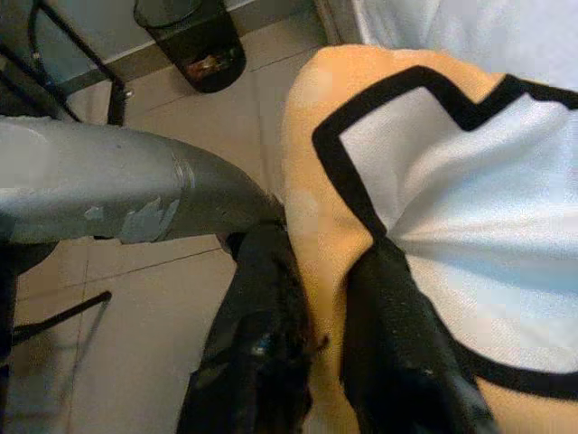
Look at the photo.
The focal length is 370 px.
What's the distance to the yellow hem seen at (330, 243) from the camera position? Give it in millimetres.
74 millimetres.
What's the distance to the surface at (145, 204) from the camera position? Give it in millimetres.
291 millimetres.
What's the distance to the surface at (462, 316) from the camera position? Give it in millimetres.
82 millimetres.
